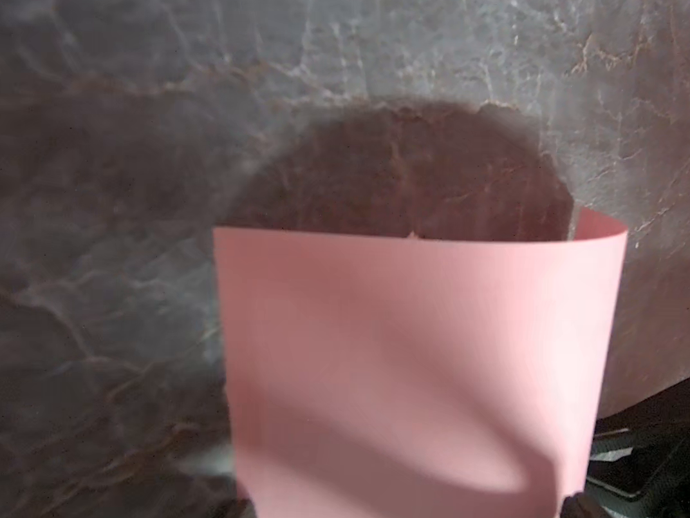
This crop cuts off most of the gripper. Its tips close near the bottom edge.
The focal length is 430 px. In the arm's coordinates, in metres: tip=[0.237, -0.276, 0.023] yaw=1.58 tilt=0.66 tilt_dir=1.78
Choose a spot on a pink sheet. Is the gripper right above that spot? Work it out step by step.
Pink sheet: at (418, 517)
Where the gripper would land: (405, 512)
Gap right in the picture ≈ 0.003 m
Gap up in the picture ≈ -0.003 m
Picture right, in the arm's axes = (cos(yaw), sin(yaw)) = (cos(1.58), sin(1.58)) = (-0.009, 1.000)
Picture up, in the arm's axes = (-sin(yaw), cos(yaw)) = (-1.000, -0.009)
Move = gap right · picture right + gap up · picture up = 0.003 · (-0.009, 1.000) + (-0.003) · (-1.000, -0.009) = (0.003, 0.003) m
Target = tip + move = (0.237, -0.276) + (0.003, 0.003) = (0.240, -0.273) m
Length of the move = √(0.003² + 0.003²) = 0.004 m
Lined up (within 0.02 m)? 0.004 < 0.02, so yes
